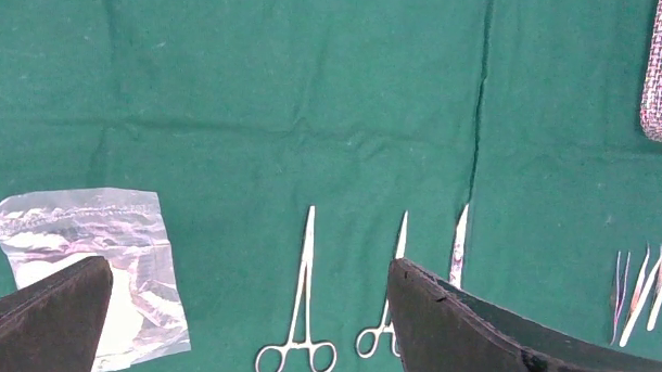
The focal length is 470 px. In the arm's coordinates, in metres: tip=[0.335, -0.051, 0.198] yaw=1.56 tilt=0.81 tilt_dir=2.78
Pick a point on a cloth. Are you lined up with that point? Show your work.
Cloth: pixel (267, 81)
Spot straight below the gripper: (164, 201)
Gap right in the picture ≈ 0.073 m
Gap up in the picture ≈ 0.084 m
Picture right, in the arm's axes = (cos(yaw), sin(yaw)) = (cos(1.56), sin(1.56)) = (0.011, 1.000)
Picture up, in the arm's axes = (-sin(yaw), cos(yaw)) = (-1.000, 0.011)
Move = gap right · picture right + gap up · picture up = 0.073 · (0.011, 1.000) + 0.084 · (-1.000, 0.011) = (-0.083, 0.074) m
Target = tip + move = (0.335, -0.051) + (-0.083, 0.074) = (0.252, 0.023) m
Length of the move = √((-0.083)² + 0.074²) = 0.111 m
Lined up (within 0.02 m)? 0.111 ≥ 0.02, so no
